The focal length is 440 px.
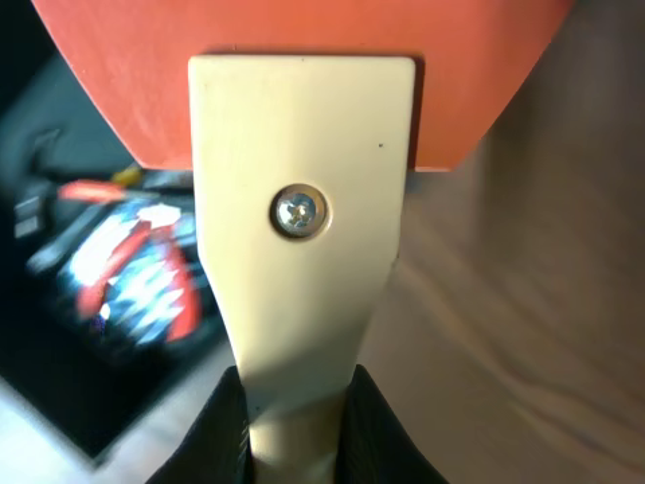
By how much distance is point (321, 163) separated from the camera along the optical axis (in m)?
0.067

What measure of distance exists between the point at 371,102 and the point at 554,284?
10.86 inches

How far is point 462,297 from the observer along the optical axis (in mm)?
296

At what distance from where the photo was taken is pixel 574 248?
29.1cm

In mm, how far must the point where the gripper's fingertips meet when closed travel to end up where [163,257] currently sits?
210

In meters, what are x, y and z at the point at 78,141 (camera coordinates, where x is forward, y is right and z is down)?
(0.264, -0.154, -0.064)

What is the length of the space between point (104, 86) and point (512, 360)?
309mm

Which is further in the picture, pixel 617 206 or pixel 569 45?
pixel 617 206

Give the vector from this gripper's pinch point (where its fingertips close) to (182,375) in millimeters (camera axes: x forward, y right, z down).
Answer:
(200, -90, 58)

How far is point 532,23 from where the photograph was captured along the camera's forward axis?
6.4cm

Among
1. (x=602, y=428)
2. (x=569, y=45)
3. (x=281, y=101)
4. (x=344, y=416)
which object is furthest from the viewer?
(x=602, y=428)

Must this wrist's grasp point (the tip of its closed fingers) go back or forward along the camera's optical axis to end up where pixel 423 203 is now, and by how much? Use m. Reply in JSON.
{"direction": "forward", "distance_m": 0.188}

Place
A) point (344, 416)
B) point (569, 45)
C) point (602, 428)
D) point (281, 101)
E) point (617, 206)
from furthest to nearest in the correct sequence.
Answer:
point (602, 428), point (617, 206), point (569, 45), point (344, 416), point (281, 101)

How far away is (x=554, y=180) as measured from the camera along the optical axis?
0.281 meters

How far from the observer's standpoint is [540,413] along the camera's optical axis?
0.314 meters

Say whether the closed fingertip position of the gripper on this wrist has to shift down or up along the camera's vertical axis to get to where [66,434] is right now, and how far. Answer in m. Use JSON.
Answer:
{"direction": "down", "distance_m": 0.073}

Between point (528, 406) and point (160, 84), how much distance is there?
330mm

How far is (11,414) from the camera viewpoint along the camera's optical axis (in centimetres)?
30.6

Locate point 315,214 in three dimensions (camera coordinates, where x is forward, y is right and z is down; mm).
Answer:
(71, -1, -4)

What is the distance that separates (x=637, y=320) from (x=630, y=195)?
0.084m

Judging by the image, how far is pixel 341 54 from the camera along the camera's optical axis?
6.4cm

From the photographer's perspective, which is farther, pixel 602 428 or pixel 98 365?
pixel 602 428

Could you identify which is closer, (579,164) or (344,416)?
(344,416)

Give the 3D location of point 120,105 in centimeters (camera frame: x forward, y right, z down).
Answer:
(6.5, -3.1, -2.1)

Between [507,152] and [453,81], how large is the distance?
0.762 ft

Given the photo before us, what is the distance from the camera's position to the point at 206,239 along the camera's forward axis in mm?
69

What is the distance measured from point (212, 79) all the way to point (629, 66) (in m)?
0.296
